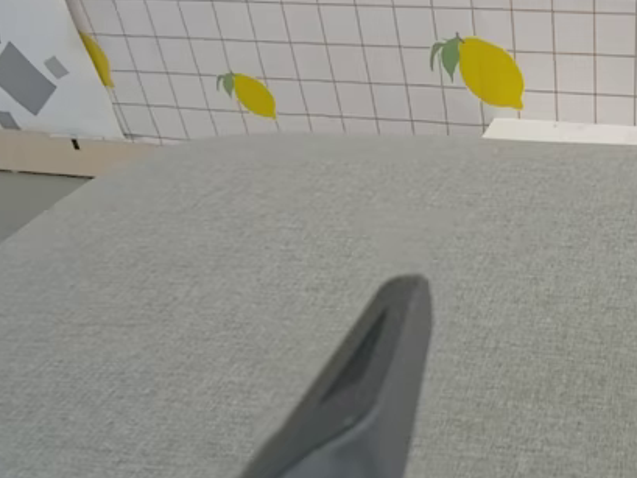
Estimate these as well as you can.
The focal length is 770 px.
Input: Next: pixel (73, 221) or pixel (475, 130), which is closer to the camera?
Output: pixel (73, 221)
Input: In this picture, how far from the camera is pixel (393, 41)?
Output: 96.7 cm
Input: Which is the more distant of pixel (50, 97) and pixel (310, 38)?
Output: pixel (50, 97)
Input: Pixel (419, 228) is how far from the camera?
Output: 35.1 cm
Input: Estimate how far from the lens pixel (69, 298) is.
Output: 37.2 cm
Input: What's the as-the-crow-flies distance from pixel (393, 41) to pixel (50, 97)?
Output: 57.3 cm
